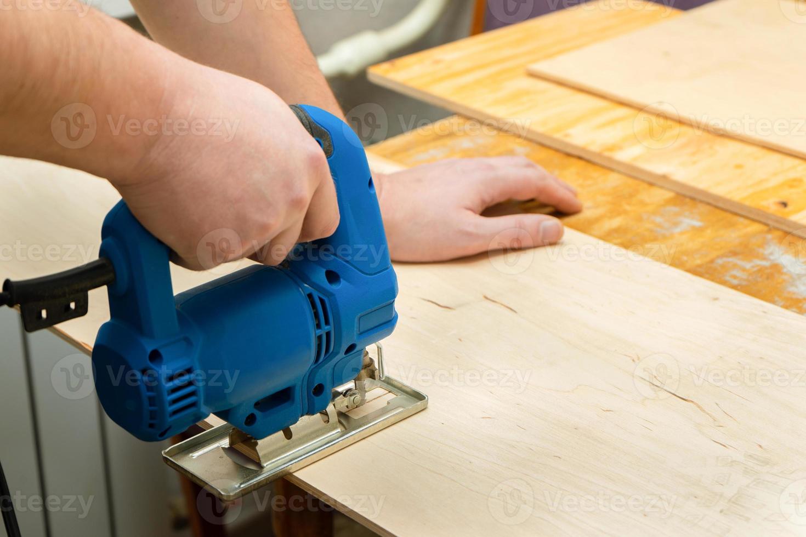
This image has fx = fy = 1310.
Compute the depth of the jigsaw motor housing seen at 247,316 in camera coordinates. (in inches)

28.5 in.

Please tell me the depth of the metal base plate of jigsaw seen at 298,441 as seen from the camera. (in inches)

30.6 in.

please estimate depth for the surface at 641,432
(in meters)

0.780 m.

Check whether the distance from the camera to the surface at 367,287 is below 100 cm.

Yes.

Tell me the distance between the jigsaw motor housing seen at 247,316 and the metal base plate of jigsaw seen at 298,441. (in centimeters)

9.7 cm.

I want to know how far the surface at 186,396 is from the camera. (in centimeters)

71.0 cm.

